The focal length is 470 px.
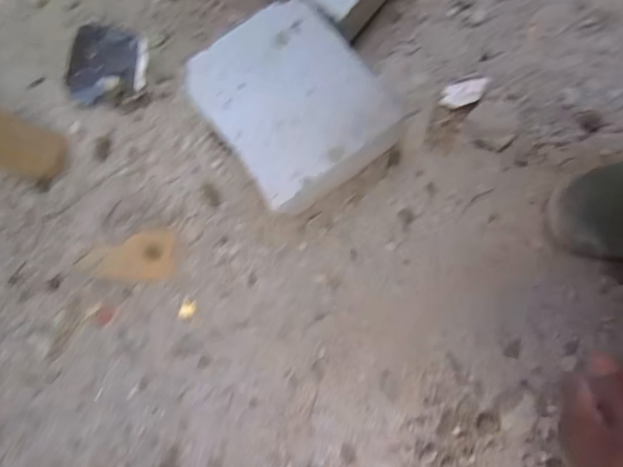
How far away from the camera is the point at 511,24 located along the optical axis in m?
0.570

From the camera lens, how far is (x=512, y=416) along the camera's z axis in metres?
0.487

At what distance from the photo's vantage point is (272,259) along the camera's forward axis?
52.2cm

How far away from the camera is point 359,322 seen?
51.6 cm

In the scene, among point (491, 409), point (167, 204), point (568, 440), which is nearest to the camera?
point (568, 440)

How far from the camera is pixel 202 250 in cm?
52.9

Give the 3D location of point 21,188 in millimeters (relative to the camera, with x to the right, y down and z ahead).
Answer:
(-341, -53, 549)

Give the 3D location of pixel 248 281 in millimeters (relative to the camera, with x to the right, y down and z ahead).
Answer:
(-71, 54, 522)

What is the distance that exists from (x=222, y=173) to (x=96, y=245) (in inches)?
6.45

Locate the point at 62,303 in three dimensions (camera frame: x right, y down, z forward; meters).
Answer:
(-0.276, 0.077, 0.519)

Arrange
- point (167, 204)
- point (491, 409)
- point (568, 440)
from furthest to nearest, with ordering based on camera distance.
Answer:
point (167, 204) → point (491, 409) → point (568, 440)

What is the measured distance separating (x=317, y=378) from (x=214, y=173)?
259mm

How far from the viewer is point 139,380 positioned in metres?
0.506

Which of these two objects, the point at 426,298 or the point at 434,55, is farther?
the point at 434,55

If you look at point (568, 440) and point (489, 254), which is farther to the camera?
point (489, 254)

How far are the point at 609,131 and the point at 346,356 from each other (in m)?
0.392

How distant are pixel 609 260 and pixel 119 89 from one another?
0.592 m

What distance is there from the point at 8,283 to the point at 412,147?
48.7 centimetres

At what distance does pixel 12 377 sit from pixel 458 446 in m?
0.481

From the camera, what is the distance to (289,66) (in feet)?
1.621

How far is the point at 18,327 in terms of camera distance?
0.514 metres

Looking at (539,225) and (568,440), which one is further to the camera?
(539,225)

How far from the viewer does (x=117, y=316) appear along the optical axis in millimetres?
517
